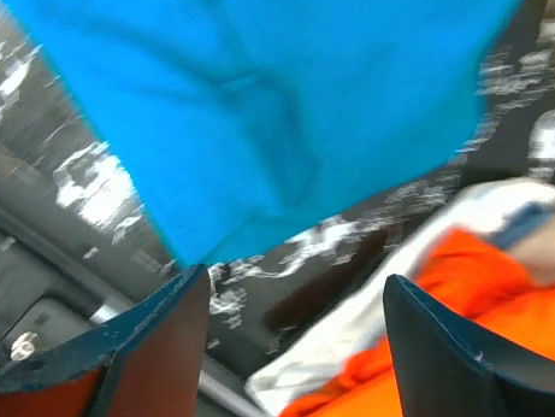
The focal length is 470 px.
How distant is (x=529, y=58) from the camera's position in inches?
11.07

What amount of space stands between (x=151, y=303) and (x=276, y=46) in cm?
19.1

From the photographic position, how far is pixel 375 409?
260mm

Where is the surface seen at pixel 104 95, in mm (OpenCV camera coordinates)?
(-96, -62, 267)

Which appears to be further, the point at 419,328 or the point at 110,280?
the point at 110,280

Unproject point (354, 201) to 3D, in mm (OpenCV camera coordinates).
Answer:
(50, -4, 302)

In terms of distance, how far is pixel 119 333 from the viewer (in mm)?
94

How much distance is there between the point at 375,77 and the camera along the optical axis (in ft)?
0.894

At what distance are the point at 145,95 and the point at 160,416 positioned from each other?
0.675 feet

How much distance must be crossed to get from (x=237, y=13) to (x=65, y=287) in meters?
0.199

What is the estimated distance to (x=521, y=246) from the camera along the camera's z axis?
0.926ft

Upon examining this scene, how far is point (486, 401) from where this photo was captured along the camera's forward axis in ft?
0.215

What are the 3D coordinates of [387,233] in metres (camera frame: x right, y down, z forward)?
(0.073, 0.016, 0.311)

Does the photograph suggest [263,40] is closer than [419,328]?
No

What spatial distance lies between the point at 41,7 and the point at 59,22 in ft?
0.035

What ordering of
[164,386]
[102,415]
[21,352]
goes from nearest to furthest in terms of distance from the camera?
[102,415] < [164,386] < [21,352]

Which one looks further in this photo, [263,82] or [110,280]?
[110,280]

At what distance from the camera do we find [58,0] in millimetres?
250

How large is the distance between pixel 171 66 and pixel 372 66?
0.113 metres

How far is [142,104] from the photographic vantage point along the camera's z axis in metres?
0.269

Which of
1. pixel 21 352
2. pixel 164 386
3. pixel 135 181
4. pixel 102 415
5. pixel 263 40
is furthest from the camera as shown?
pixel 21 352

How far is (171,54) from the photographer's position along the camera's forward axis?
26.1cm

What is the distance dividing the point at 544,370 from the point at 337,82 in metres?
0.225
